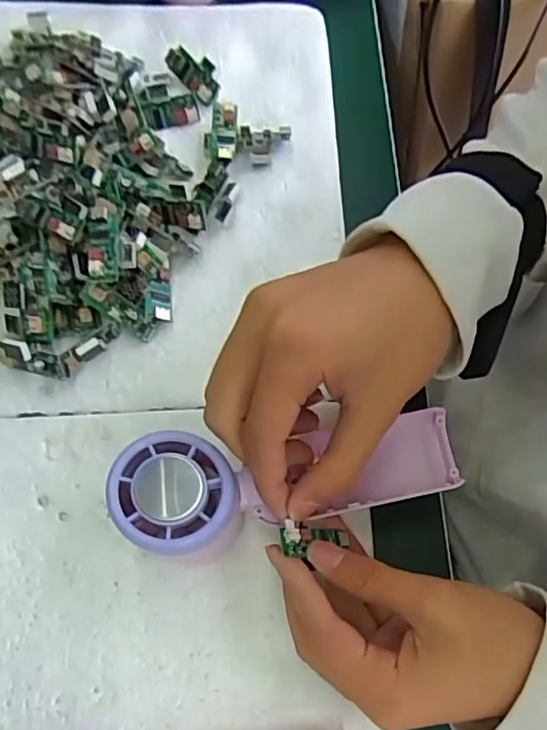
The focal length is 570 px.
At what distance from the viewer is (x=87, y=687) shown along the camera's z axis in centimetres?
26.6

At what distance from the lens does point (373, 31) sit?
0.47 meters

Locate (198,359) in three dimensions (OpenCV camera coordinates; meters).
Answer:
(-0.040, 0.006, 0.349)

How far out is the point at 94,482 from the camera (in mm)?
316

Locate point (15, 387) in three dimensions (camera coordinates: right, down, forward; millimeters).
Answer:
(-137, 23, 344)

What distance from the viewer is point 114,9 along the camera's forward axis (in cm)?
46.3

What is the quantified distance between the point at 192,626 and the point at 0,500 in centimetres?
12.1

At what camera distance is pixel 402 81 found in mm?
552

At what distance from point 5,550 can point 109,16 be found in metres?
0.34

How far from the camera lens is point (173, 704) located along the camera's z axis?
258 mm

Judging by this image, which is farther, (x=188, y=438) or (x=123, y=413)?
(x=123, y=413)

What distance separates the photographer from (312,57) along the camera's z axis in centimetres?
44.2

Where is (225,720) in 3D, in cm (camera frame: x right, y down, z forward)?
(-2.6, 17.8, 25.1)

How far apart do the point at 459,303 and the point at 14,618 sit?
26.3cm

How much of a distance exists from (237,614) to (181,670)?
39 millimetres

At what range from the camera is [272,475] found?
0.824 ft

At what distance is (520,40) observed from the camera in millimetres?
494

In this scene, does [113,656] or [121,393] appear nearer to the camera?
[113,656]

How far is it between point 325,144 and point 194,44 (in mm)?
108

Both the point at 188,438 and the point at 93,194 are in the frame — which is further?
the point at 93,194

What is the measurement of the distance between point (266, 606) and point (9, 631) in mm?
128

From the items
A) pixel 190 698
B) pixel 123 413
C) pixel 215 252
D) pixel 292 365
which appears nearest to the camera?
pixel 292 365

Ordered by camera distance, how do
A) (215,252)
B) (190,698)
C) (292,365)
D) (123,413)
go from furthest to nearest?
(215,252)
(123,413)
(190,698)
(292,365)
